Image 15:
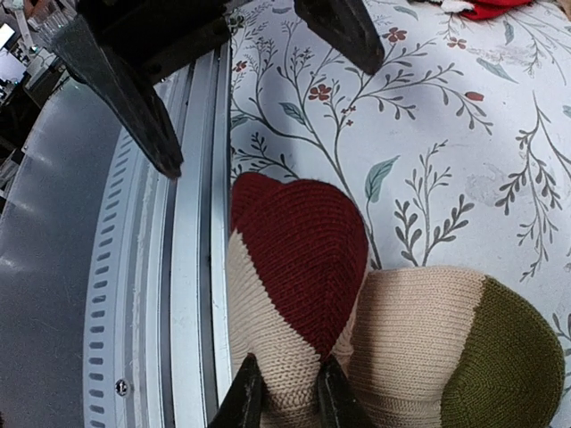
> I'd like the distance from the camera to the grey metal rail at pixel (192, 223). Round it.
18 cm.
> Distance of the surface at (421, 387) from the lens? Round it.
8 cm.
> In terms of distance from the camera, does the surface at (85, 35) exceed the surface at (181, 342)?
Nope.
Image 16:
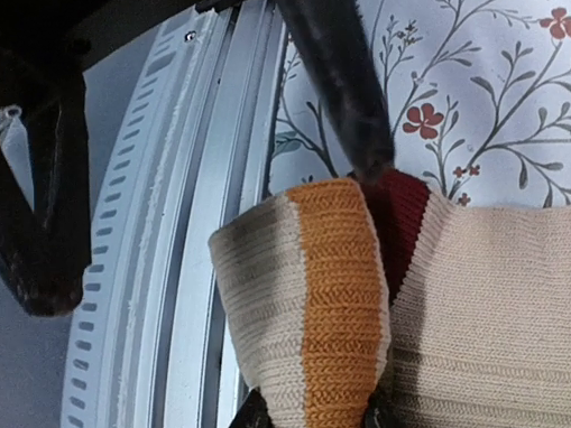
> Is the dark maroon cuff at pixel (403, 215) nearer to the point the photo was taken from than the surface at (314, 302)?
Nope.
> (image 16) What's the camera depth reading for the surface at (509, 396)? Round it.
8 cm.
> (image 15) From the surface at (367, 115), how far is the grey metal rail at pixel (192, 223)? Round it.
12 cm.
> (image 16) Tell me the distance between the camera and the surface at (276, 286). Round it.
9 cm.
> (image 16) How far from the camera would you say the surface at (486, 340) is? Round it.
9 cm.
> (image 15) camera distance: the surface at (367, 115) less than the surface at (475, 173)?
Nope.
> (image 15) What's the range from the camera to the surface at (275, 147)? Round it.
18 cm.
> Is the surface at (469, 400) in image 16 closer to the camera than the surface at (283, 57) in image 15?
Yep.
